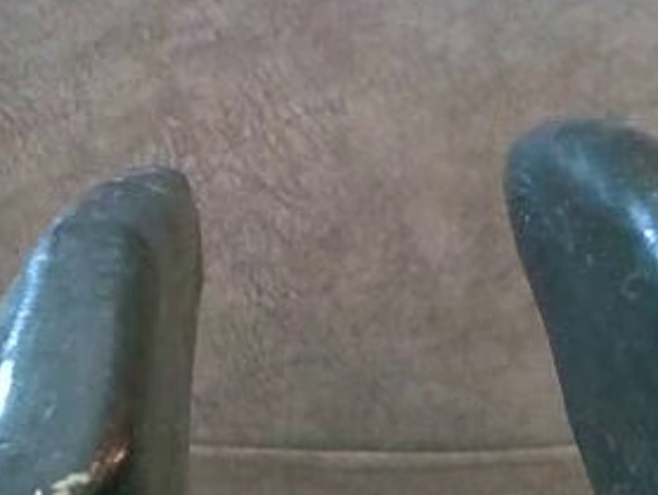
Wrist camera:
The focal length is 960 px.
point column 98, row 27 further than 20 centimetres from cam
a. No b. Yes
b.
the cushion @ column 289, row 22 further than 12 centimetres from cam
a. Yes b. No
a.
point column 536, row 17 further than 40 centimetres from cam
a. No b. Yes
a.
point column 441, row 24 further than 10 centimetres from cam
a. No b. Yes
b.
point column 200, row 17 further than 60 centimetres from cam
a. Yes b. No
b.
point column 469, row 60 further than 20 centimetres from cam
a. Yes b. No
a.
